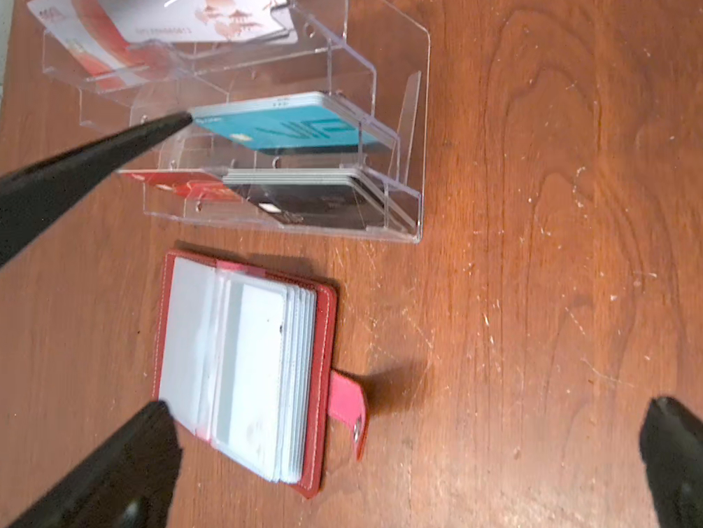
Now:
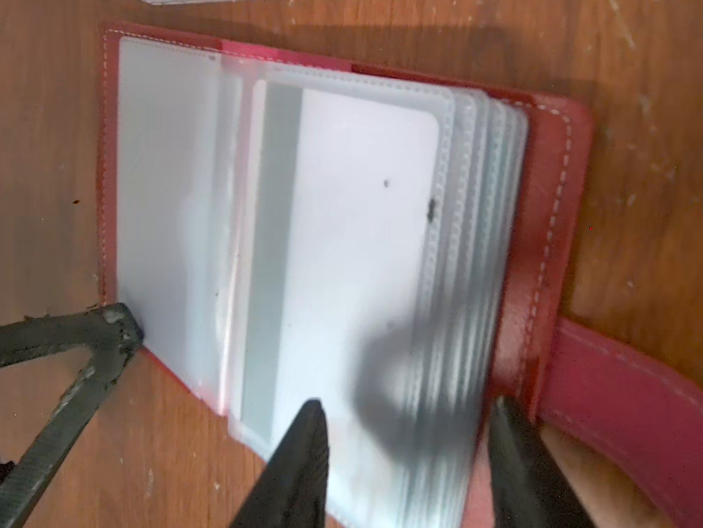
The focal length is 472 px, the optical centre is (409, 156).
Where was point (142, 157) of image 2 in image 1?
[175, 307]
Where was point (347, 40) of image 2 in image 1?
[260, 256]
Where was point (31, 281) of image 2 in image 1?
[106, 381]
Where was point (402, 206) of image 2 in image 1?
[266, 325]
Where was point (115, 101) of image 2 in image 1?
[164, 280]
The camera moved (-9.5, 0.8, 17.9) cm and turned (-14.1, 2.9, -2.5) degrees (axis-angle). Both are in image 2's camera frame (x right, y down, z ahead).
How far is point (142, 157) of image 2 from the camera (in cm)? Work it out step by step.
In image 1: (175, 307)
Lens distortion: small, but non-square pixels can throw off triangulation
Depth ~ 15.2 cm
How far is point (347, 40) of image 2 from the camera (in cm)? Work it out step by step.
In image 1: (260, 256)
Lens distortion: small
Without the rotation = (260, 256) rotated by (14.1, -2.9, 2.5) degrees = (235, 132)
Parallax in x = 235 - 347 = -112 px
Pixels from centre = 235 - 409 = -174 px
Depth = (focal length * move right - pixels from centre * move ahead) / parallax = (472 * (-9.5) - (-174) * 17.9) / (-112) = (-4484 - (-3114.6)) / (-112) = -1369.4 / (-112) = 12.2 cm
